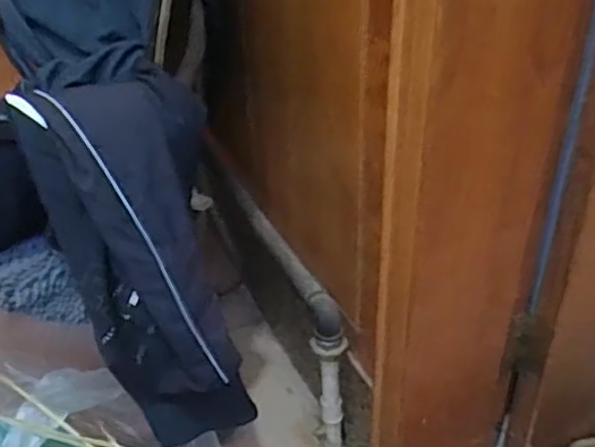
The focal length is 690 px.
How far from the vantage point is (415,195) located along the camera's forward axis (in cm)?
72.9

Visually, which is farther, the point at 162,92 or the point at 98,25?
the point at 98,25

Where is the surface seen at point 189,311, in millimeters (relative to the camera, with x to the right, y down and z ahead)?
(-121, 99, 758)

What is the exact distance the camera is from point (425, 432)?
0.95 m

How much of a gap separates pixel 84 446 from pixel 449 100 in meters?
0.56

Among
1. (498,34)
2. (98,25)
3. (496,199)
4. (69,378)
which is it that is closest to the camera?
(498,34)

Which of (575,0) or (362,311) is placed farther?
(362,311)

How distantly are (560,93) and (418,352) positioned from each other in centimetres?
32.9

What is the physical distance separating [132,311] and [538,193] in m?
0.48

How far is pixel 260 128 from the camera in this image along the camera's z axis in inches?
46.24

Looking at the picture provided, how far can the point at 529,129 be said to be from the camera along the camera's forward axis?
29.60 inches

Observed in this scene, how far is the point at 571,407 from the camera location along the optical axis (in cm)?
103.4

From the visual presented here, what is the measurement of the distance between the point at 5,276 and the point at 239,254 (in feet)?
2.08

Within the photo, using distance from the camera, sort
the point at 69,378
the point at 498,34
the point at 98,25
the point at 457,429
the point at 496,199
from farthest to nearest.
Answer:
1. the point at 98,25
2. the point at 457,429
3. the point at 69,378
4. the point at 496,199
5. the point at 498,34

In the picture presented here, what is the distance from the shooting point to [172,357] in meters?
0.80

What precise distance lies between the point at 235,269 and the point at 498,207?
29.12 inches

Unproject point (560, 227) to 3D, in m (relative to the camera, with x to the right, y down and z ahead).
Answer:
(0.315, 0.007, 0.847)

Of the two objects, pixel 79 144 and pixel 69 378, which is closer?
pixel 79 144

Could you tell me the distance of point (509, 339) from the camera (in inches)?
37.50

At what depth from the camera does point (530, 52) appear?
70.2 centimetres

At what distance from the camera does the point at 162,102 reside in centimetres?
73.7

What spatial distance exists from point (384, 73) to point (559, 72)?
0.578ft

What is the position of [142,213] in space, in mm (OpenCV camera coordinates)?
(-164, -9, 722)
